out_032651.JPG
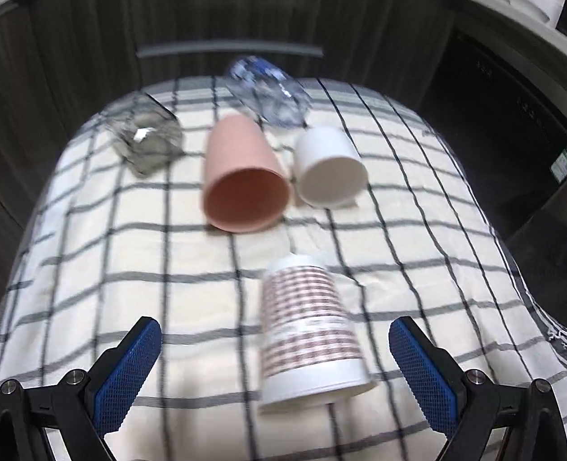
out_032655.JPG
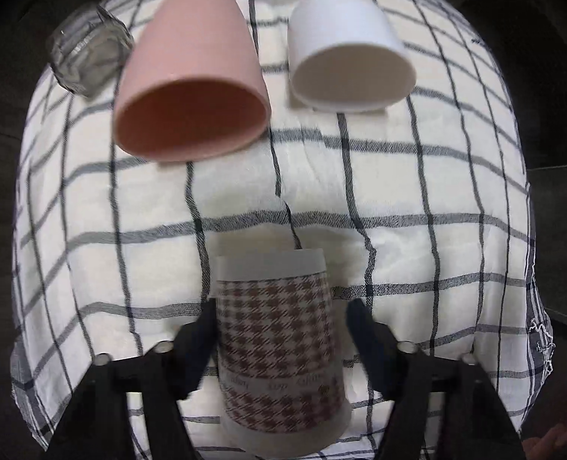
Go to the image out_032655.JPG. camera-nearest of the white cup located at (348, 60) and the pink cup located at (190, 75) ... The pink cup
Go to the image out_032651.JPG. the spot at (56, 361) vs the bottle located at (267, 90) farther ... The bottle located at (267, 90)
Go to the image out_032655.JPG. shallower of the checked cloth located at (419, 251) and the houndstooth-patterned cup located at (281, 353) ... The houndstooth-patterned cup
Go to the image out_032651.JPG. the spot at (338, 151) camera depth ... 22.9 centimetres
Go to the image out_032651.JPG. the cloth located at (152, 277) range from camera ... 20.8 centimetres
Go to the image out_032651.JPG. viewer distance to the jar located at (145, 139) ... 23.8 centimetres
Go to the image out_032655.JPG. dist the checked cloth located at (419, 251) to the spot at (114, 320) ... 22.5 centimetres
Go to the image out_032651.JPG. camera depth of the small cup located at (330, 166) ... 23.4 centimetres
